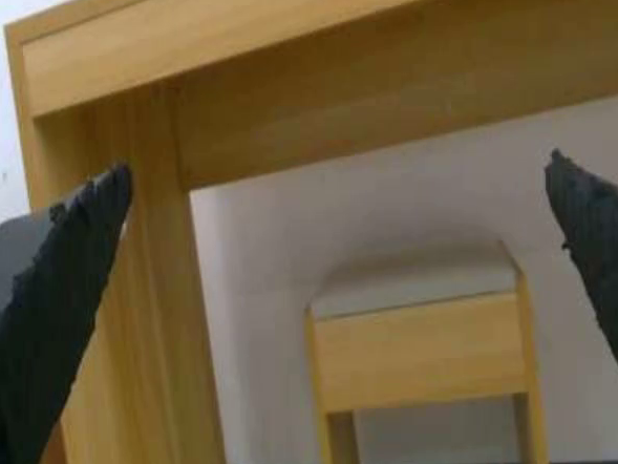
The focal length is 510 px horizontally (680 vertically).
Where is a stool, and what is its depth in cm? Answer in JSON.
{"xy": [427, 327], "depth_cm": 75.4}
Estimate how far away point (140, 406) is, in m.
0.829
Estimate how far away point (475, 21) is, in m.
0.879
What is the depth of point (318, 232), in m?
1.072
